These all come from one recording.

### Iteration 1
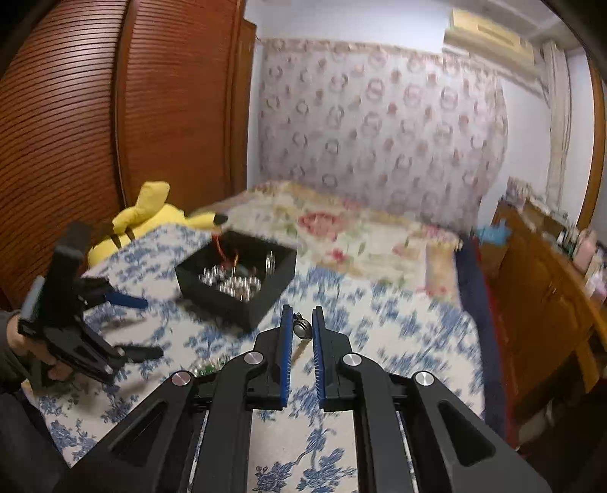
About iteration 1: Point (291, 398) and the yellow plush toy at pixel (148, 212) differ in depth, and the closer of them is point (291, 398).
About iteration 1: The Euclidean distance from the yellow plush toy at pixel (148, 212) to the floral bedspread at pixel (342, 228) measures 35.0 inches.

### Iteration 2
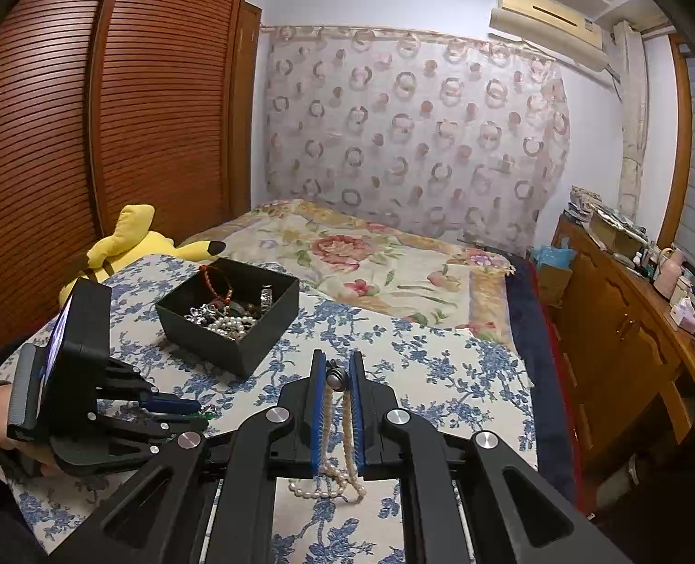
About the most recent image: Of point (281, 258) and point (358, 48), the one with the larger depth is point (358, 48).
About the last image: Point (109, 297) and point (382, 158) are 80.7 inches apart.
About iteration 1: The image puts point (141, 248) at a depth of 16.1 inches.
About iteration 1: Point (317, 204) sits 55.1 inches from the camera.
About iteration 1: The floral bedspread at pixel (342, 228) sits 46.3 inches from the camera.
